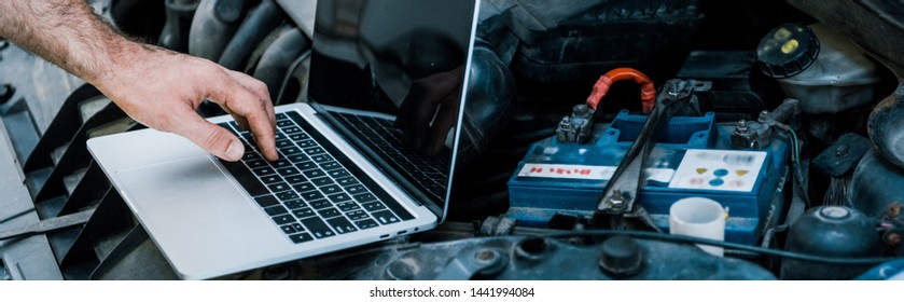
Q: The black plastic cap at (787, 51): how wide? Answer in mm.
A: 56
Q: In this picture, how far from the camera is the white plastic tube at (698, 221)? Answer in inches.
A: 39.8
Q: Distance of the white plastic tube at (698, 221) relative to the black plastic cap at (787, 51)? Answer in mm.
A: 275
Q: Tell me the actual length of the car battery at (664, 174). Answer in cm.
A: 23.1
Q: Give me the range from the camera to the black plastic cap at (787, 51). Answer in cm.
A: 121.5
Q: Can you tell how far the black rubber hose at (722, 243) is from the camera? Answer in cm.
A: 98.2
